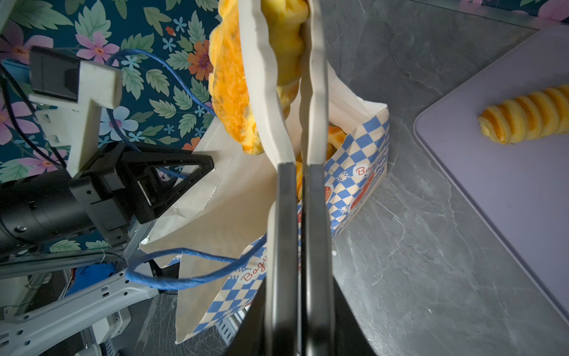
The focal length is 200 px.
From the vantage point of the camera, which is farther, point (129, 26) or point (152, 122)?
point (152, 122)

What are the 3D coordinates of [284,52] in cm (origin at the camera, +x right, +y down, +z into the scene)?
(-0.6, -5.6, 9.9)

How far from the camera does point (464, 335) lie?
31.3cm

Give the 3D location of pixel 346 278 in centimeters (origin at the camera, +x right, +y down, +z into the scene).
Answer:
(9.5, 19.7, 39.3)

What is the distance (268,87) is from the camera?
8.4 centimetres

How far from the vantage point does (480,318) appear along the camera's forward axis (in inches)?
12.17

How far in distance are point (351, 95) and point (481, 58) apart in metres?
0.390

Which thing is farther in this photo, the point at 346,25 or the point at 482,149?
the point at 346,25

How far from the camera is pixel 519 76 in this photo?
0.340 meters

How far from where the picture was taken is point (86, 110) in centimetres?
15.7

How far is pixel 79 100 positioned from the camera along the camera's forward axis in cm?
15.4

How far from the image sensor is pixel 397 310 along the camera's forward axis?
0.352m

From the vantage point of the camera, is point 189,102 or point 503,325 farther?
point 189,102

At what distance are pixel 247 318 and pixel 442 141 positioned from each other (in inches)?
16.77

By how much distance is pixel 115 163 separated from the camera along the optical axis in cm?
16.8

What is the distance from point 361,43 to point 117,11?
1.709 ft

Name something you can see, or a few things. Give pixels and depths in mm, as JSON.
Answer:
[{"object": "croissant", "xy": [530, 116], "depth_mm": 294}]

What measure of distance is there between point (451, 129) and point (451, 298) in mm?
273
